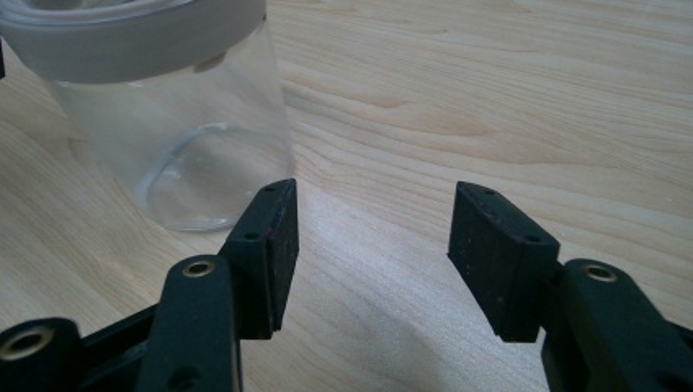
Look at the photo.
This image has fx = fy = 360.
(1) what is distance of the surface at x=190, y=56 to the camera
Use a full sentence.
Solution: Measured from the camera, the surface at x=190, y=56 is 9.5 centimetres away.
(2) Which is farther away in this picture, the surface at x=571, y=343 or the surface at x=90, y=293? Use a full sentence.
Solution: Comparing the surface at x=571, y=343 with the surface at x=90, y=293, the object at greater depth is the surface at x=90, y=293.
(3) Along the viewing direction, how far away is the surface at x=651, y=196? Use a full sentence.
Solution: As far as I can tell, the surface at x=651, y=196 is 15.9 centimetres from the camera.
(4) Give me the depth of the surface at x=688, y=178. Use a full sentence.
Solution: The distance between the lens and the surface at x=688, y=178 is 16.5 centimetres.
